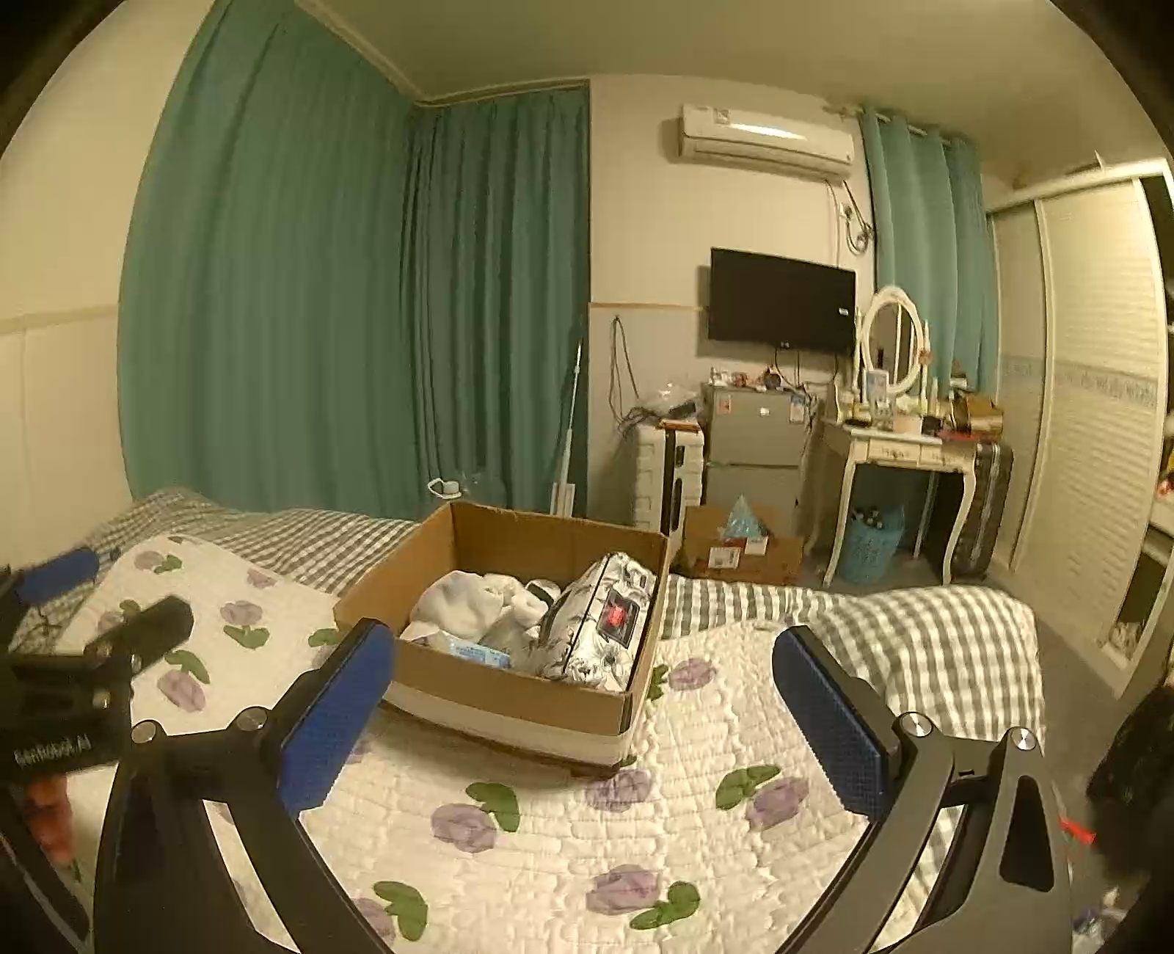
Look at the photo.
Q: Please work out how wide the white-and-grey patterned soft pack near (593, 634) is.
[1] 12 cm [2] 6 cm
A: [2] 6 cm
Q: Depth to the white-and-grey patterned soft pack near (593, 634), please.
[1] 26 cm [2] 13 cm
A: [1] 26 cm
